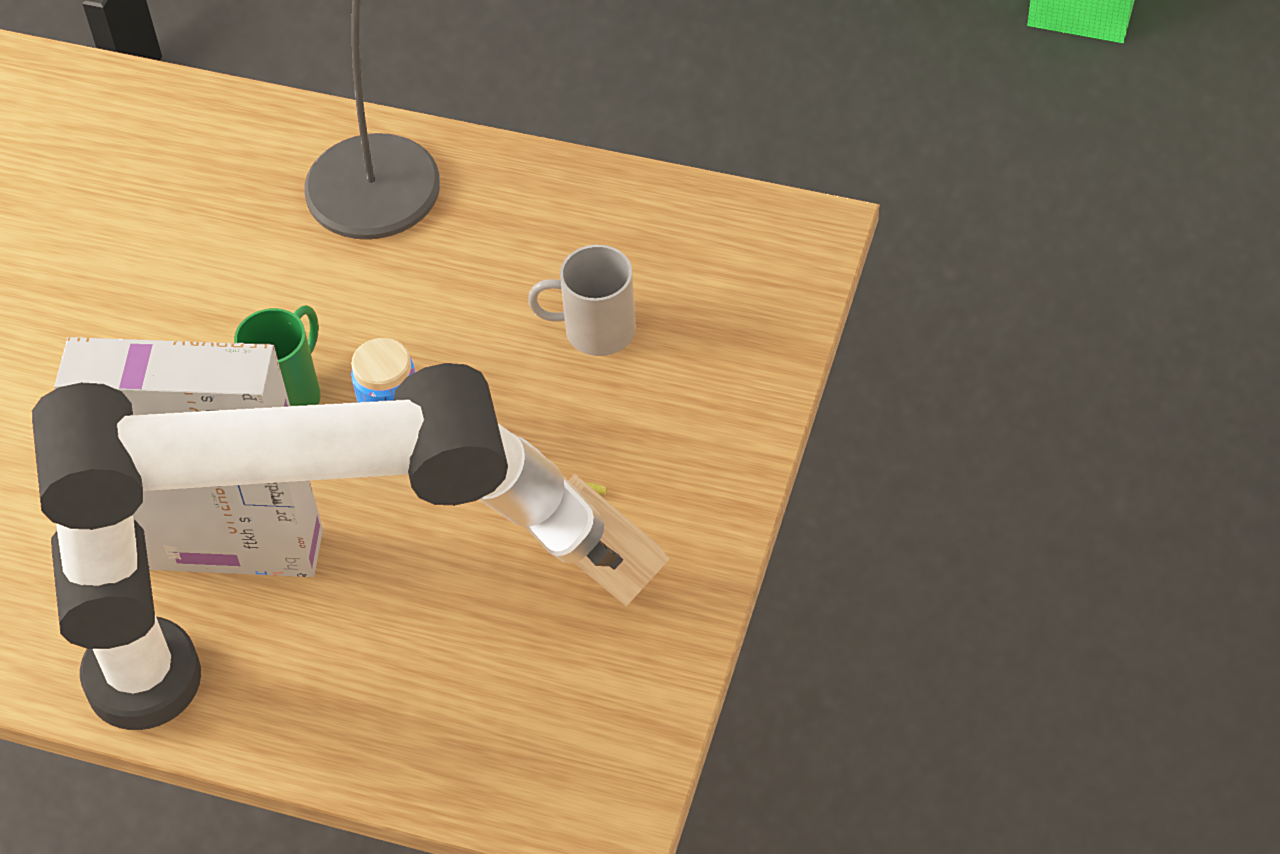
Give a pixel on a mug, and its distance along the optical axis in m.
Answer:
(593, 300), 2.496 m

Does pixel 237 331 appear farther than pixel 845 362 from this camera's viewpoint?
No

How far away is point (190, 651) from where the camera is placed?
91.92 inches

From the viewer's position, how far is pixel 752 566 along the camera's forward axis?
240.8 centimetres

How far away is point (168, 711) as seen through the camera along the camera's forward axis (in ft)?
7.589

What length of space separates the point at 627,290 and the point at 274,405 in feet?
1.500

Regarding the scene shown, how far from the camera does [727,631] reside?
2365mm

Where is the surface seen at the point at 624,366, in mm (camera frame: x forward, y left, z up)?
(2563, 17, 65)

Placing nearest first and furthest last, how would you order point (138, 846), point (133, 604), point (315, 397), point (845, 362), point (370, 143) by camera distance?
point (133, 604) < point (315, 397) < point (370, 143) < point (138, 846) < point (845, 362)

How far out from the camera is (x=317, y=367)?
8.460 feet

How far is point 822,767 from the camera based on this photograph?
10.536 feet

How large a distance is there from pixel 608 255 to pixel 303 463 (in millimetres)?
584

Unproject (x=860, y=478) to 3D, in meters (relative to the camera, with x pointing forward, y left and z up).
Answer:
(3.484, -0.322, -0.075)

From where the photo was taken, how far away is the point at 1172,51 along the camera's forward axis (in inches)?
155.96

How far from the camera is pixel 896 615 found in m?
3.346

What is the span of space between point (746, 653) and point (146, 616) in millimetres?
1291

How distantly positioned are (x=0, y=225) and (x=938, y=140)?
1.686 meters

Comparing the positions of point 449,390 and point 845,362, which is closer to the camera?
point 449,390
